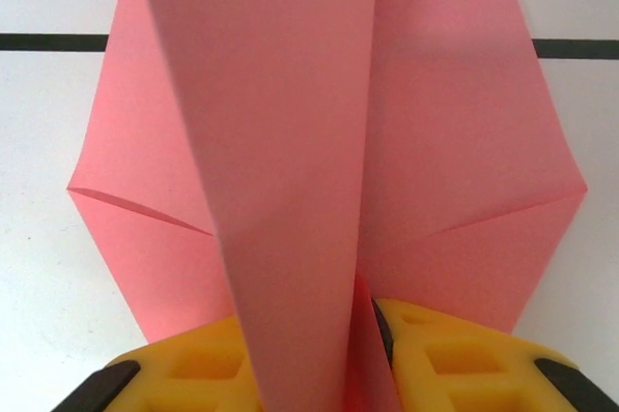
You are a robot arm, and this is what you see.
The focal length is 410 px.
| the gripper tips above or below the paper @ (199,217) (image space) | below |
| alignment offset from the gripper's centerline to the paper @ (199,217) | left by 0.030 meters, up by 0.021 meters |
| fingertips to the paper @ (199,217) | 0.038 meters |
